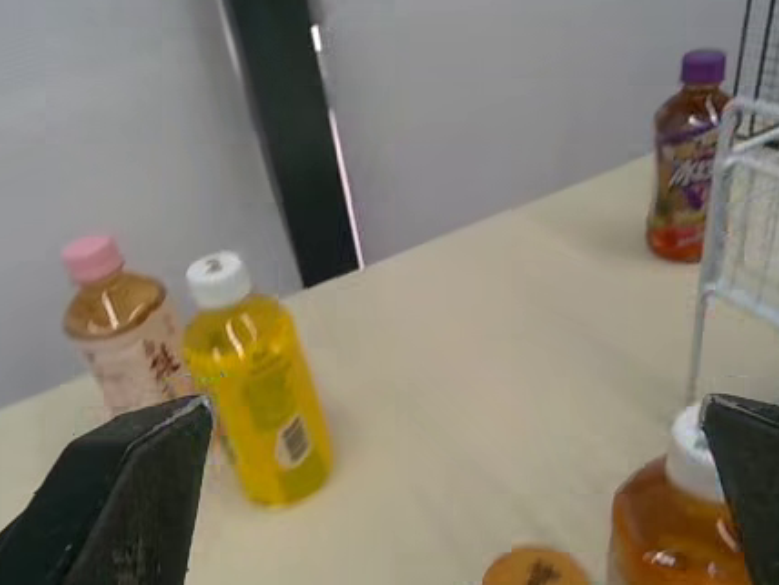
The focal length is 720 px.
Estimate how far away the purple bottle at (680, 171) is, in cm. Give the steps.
Real size ≈ 15.7 cm
Endpoints: (664, 259), (703, 50)
Size in the image = √((703 − 664)² + (259 − 50)²) = 213 px
Depth = focal length × real size / size in the image = 720 × 15.7 / 213 = 53.1 cm
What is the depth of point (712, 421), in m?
0.101
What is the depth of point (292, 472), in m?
0.415
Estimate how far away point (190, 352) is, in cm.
37.4
